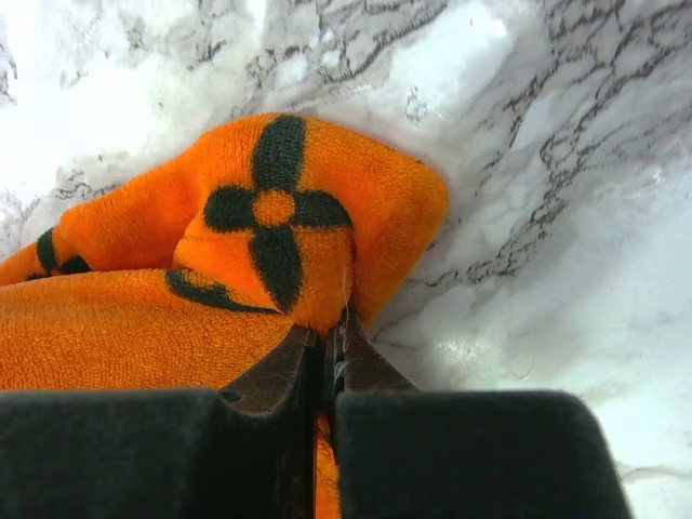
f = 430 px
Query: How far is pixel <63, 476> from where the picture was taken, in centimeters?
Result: I'd estimate 3cm.
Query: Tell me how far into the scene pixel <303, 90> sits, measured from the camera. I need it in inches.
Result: Pixel <303, 90> sits about 5in away.
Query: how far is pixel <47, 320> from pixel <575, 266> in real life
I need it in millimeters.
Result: 171mm or so.
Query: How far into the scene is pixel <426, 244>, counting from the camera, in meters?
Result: I'd say 0.13m.
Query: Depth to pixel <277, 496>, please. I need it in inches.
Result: 2in from the camera.
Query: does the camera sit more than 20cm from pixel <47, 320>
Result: No.
